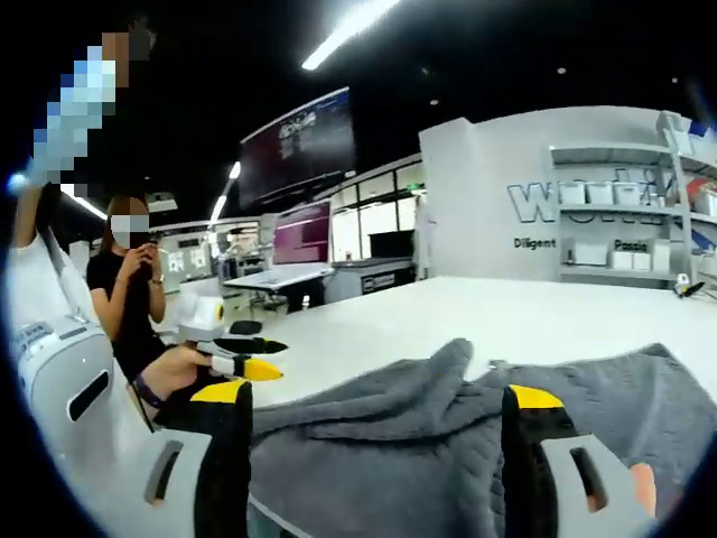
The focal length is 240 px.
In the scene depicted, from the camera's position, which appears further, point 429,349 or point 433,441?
point 429,349

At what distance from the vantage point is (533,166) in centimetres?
200.1

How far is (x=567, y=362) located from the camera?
27.5 centimetres

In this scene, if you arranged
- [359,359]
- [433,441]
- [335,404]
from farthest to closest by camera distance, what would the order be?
[359,359] → [335,404] → [433,441]

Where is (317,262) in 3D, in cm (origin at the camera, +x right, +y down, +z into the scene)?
(-17.3, -5.6, 74.5)

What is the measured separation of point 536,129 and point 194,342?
327.4 cm

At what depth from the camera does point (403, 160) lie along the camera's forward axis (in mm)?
3769

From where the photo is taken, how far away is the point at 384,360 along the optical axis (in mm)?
406

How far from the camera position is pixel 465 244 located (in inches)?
106.22

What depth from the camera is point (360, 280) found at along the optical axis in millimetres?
2458

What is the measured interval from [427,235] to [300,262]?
222.7 cm

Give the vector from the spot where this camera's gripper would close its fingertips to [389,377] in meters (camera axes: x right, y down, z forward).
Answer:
(0.014, 0.084, 0.193)

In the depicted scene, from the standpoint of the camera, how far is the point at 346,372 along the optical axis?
1.207ft

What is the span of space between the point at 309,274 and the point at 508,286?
843 millimetres

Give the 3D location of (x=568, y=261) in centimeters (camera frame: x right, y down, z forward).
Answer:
(197.9, -18.7, 176.8)

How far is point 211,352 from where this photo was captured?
0.818 feet

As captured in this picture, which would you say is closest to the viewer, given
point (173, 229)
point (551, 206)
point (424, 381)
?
point (424, 381)

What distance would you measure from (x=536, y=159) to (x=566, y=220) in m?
0.771

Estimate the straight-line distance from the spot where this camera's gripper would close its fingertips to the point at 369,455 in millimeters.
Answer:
132

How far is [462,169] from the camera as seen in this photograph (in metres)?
2.518

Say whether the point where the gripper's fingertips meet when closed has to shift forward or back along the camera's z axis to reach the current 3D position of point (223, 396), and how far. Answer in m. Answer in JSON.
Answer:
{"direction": "back", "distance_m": 0.047}

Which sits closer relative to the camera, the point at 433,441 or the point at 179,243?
the point at 433,441

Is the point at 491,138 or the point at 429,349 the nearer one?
the point at 429,349

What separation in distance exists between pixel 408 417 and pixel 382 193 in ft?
14.571

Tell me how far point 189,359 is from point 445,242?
9.589 feet

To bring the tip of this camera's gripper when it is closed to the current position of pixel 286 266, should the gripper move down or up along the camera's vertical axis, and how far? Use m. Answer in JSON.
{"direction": "up", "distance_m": 0.107}

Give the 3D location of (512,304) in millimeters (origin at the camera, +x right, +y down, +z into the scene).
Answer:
(450, 77, 659)
